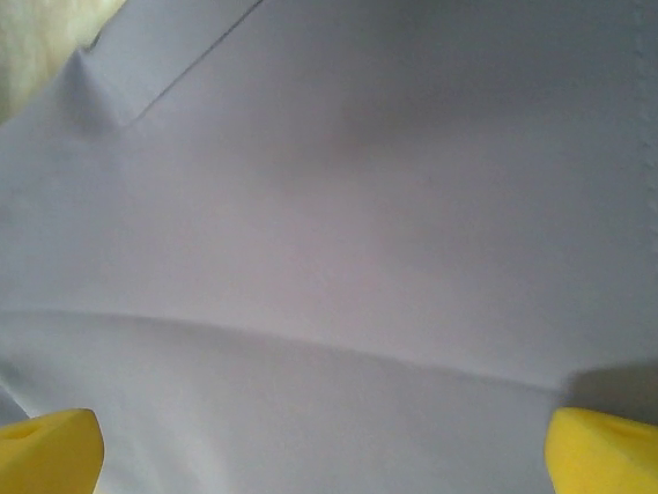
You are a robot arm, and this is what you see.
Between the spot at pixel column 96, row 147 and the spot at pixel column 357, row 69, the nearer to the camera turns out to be the spot at pixel column 357, row 69.
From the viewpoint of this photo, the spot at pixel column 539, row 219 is 4 in away.
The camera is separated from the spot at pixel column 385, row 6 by 4 in.
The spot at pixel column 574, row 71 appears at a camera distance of 3 in.
